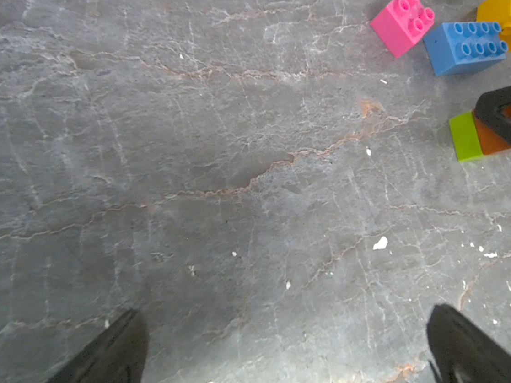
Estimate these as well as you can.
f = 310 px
Question: Verify: width of the pink square brick @ (402, 24) > 3 in?
A) No
B) Yes
Answer: A

